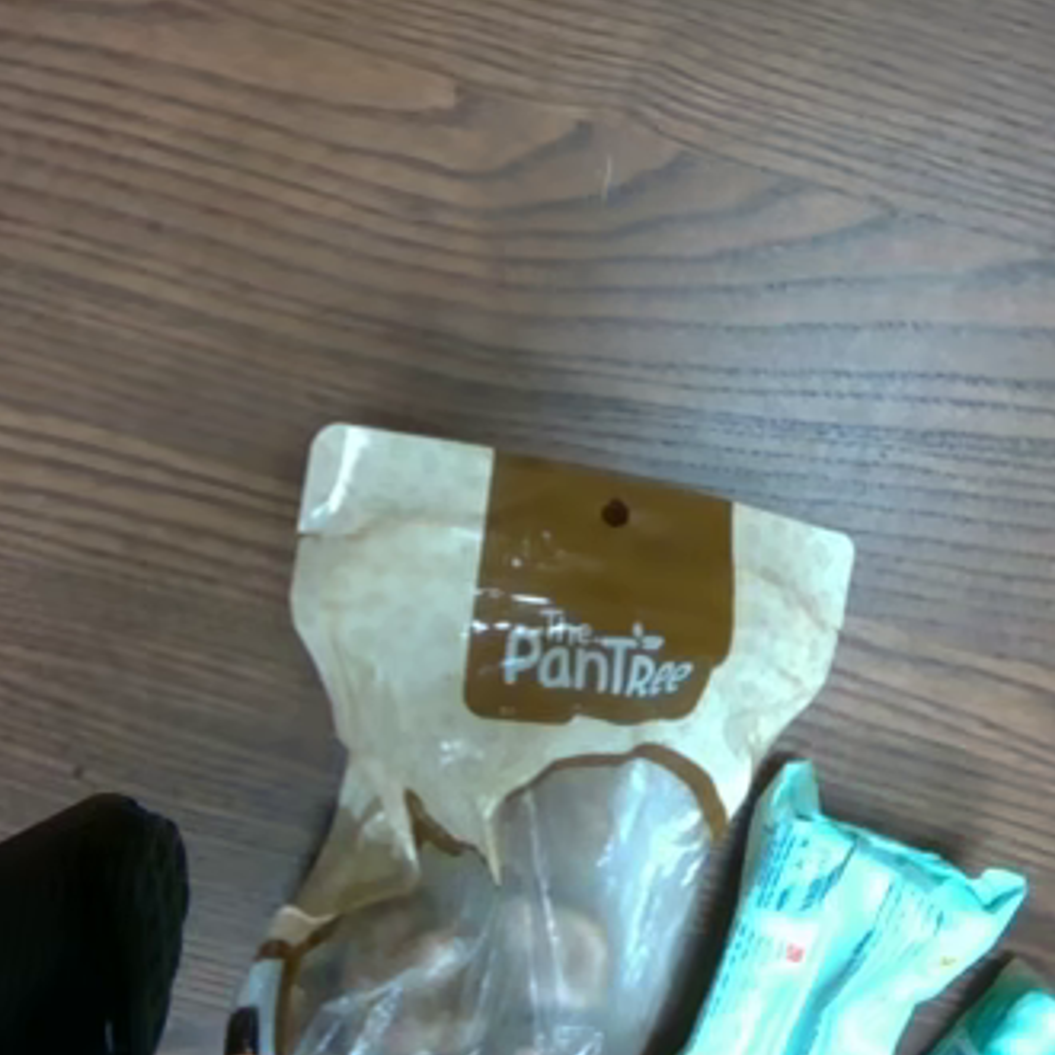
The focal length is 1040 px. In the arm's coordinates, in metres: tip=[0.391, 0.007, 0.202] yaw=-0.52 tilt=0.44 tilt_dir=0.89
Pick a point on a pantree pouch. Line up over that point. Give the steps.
Pantree pouch: at (570, 621)
Going straight down, the gripper lands at: (606, 617)
Gap right in the picture ≈ -0.009 m
Gap up in the picture ≈ -0.001 m
Picture right, in the arm's axes = (cos(yaw), sin(yaw)) = (cos(-0.52), sin(-0.52)) = (0.868, -0.497)
Picture up, in the arm's axes = (-sin(yaw), cos(yaw)) = (0.497, 0.868)
Move = gap right × picture right + gap up × picture up = -0.009 × (0.868, -0.497) + (-0.001) × (0.497, 0.868) = (-0.008, 0.004) m
New position = tip + move = (0.391, 0.007) + (-0.008, 0.004) = (0.383, 0.011) m
Distance to move = √((-0.008)² + 0.004²) = 0.009 m
Lined up to begin with (within 0.02 m)? 0.009 < 0.02, so yes
